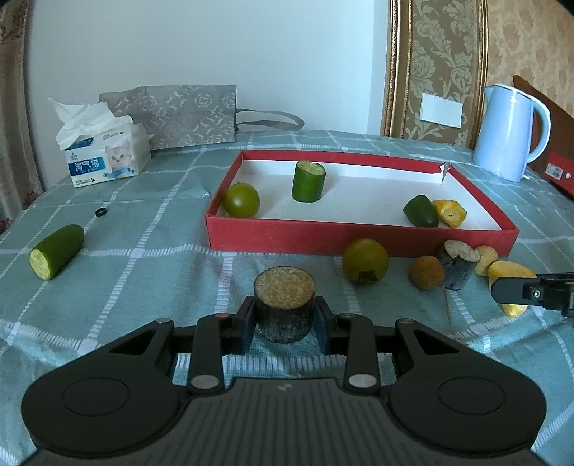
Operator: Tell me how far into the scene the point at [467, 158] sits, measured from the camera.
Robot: 56.4 centimeters
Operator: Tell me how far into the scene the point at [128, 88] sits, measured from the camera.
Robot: 64.0 centimeters
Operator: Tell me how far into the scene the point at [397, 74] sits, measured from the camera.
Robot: 61.8 centimeters
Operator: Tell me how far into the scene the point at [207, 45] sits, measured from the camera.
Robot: 61.3 centimeters
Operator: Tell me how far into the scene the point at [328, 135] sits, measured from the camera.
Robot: 59.3 centimeters
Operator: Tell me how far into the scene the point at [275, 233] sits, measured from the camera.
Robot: 20.9 centimeters
